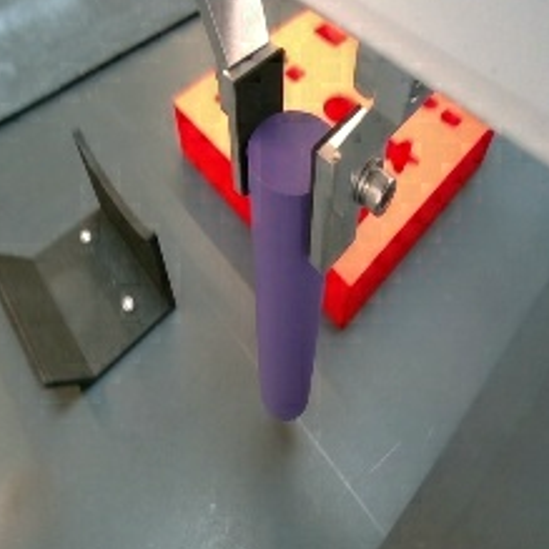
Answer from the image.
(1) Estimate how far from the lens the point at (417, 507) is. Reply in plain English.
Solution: 0.253 m.
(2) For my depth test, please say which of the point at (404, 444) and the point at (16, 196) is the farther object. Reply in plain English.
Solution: My answer is the point at (16, 196).
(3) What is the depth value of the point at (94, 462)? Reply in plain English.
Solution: I'd say 0.280 m.
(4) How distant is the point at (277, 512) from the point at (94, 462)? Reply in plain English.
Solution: approx 0.135 m
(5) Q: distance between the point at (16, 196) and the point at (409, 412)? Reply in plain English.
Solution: They're about 0.405 m apart.
